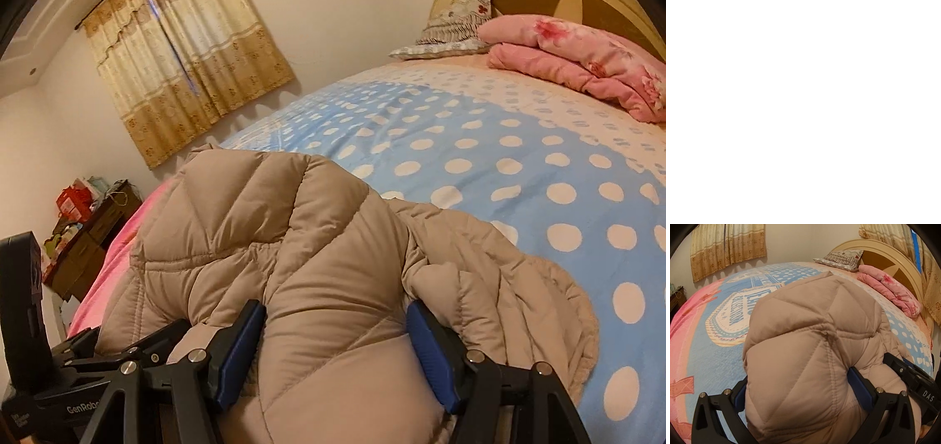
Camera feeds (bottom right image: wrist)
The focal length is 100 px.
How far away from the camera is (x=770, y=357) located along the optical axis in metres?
0.077

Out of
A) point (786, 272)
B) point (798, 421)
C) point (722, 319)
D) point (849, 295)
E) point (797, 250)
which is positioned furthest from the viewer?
point (797, 250)

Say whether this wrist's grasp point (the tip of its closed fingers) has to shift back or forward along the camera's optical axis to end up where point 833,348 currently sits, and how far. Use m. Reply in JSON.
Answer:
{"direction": "back", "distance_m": 0.042}

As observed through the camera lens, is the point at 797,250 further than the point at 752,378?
Yes

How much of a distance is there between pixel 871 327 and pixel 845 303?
47 millimetres

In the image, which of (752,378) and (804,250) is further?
(804,250)

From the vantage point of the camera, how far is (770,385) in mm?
66

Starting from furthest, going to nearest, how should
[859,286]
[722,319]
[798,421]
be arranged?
[859,286] > [722,319] > [798,421]

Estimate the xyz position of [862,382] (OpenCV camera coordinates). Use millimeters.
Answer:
(53, 38, 76)

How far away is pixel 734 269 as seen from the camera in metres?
1.178

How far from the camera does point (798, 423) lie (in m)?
0.062

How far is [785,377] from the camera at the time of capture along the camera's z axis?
0.225 feet

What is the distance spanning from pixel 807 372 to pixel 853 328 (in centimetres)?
6.6

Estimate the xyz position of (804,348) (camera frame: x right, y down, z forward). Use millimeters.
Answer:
(1, 7, 78)

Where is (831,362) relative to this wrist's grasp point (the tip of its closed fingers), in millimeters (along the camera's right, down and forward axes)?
(24, -16, -48)

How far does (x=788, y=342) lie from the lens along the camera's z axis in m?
0.080

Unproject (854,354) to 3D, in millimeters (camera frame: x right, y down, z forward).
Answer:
(54, 15, 98)

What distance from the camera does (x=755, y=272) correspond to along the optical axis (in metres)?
0.641

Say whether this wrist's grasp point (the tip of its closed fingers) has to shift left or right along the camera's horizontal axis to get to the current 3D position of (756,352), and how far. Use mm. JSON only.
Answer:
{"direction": "left", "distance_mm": 40}

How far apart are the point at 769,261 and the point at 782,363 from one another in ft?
6.649

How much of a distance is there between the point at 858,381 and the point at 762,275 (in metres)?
0.717

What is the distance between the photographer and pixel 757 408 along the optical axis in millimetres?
61

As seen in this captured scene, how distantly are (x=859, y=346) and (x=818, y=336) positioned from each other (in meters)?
0.051

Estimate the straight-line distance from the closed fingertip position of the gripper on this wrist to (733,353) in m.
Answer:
0.144

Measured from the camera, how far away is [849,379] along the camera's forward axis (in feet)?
0.307

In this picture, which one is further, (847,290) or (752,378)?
(847,290)
